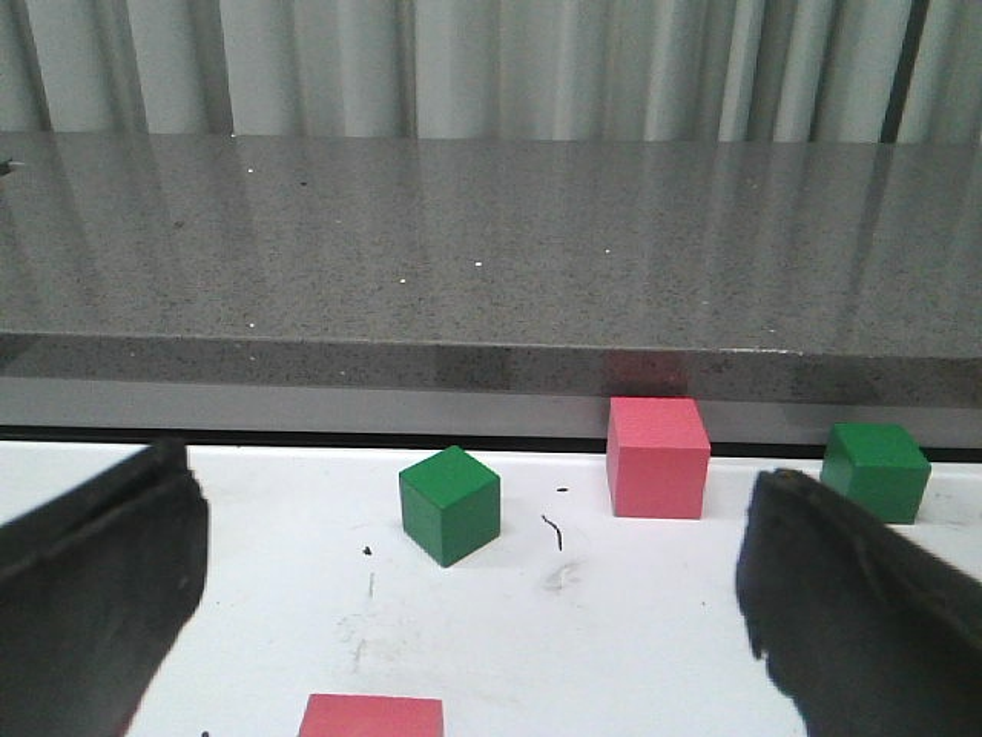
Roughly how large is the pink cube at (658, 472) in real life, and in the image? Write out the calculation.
True size ≈ 8.1 cm
Edges: (658, 398), (658, 516)
Size in pixels = 516 - 398 = 118 px
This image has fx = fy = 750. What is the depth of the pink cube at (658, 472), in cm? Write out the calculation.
Depth = focal length × true size / size in pixels = 750 × 8.1 / 118 = 51.5 cm
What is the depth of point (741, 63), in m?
1.032
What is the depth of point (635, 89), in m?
1.079
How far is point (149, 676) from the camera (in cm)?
8.7
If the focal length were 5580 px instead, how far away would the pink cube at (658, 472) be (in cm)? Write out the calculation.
Depth = focal length × true size / size in pixels = 5580 × 8.1 / 118 = 383.0 cm
